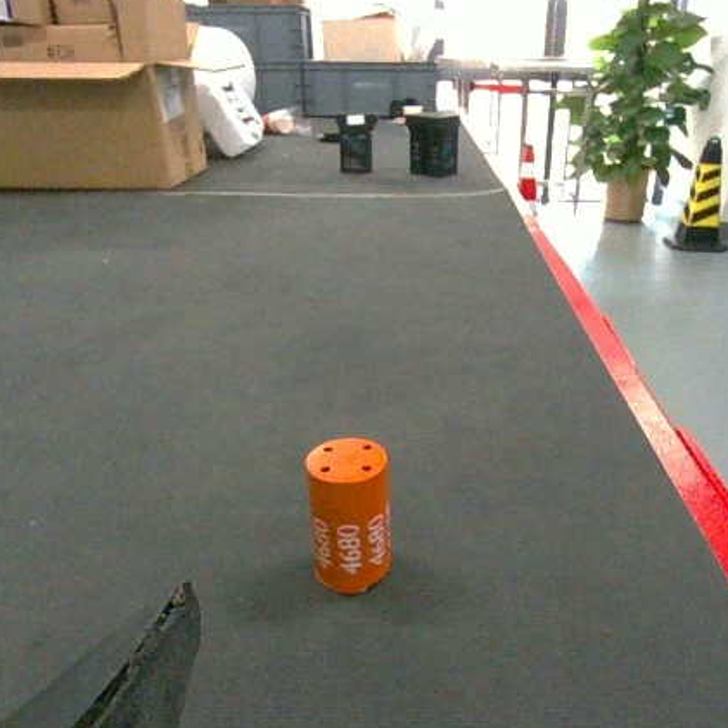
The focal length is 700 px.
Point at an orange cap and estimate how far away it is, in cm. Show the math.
Pixel: (350, 516)
Edge pixels: (345, 437), (354, 593)
Size in pixels = √((354 - 345)² + (593 - 437)²) = 156 px
Actual size ≈ 9.0 cm
Distance = focal length · actual size / size in pixels = 700 · 9.0 / 156 = 40.4 cm
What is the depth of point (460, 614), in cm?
39.2
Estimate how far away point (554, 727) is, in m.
0.328
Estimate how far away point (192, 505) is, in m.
0.480
